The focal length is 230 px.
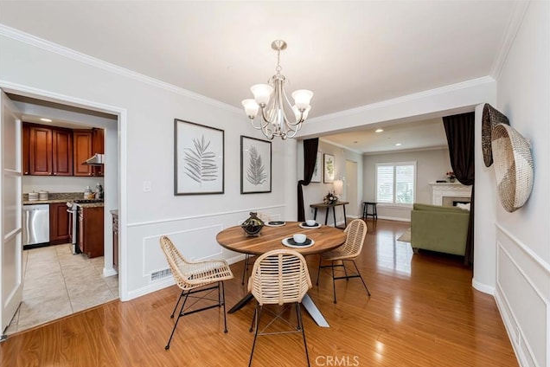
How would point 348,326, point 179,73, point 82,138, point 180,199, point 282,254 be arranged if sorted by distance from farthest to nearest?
point 82,138, point 180,199, point 179,73, point 348,326, point 282,254

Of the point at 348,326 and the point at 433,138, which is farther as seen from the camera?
the point at 433,138

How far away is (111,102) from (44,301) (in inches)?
89.0

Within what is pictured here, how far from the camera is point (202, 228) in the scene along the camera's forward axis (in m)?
3.16

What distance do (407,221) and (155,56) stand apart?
26.3 feet

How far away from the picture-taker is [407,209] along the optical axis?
7.56 m

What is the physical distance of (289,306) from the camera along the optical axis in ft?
7.73

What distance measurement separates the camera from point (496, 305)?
7.64 feet

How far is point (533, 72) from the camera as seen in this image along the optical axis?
145cm

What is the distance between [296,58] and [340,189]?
525cm

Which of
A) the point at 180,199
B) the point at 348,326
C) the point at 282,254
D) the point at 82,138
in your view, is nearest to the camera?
the point at 282,254

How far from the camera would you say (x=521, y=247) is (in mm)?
1572

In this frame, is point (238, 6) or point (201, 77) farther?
point (201, 77)

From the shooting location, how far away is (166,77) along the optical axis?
259 cm

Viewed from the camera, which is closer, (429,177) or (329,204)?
(329,204)

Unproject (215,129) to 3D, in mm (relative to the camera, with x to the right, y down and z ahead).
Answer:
(-858, -780, 3281)

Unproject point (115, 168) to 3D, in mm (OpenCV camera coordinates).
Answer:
(-2231, -210, 3165)

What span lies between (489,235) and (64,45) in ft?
15.3

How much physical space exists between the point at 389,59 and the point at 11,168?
3661 millimetres

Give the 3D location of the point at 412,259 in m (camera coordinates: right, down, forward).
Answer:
(2.29, 1.27, 3.80)

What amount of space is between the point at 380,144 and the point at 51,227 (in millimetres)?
8125

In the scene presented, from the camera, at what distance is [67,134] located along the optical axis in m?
4.98

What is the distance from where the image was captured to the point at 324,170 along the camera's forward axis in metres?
6.18
